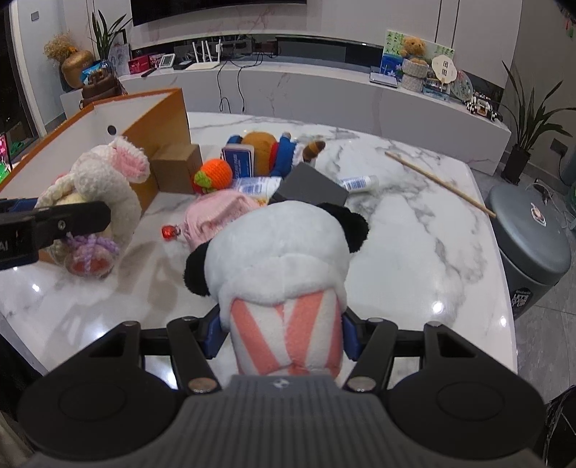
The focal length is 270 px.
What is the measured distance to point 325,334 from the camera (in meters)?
0.10

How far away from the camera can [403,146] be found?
1.573 ft

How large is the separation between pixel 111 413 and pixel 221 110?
1647mm

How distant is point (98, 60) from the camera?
5.037 ft

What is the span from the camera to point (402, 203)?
1.179 ft

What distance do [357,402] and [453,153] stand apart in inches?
60.42

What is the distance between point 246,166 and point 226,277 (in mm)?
260

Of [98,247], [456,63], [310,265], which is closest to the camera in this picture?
[310,265]

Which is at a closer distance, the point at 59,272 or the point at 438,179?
the point at 59,272

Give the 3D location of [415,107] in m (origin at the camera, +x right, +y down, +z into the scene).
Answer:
(0.629, -0.628, 1.134)

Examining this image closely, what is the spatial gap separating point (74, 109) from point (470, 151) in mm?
3013

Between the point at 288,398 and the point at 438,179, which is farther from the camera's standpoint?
the point at 438,179

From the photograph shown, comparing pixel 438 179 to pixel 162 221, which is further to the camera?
pixel 438 179

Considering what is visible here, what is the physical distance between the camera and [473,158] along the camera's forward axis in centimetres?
118.2

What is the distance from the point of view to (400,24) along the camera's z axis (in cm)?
102.5

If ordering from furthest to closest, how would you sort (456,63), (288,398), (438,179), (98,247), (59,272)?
(456,63) > (438,179) > (59,272) > (98,247) > (288,398)

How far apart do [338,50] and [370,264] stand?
1.49m

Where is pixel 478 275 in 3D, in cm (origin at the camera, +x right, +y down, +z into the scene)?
(23.9, 4.9, 27.6)

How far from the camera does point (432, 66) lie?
3.490ft

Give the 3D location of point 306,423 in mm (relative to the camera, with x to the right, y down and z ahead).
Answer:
(4, 36, 43)

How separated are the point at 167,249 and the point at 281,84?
4.125 feet

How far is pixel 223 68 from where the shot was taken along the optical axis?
4.191 feet

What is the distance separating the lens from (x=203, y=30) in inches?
51.67
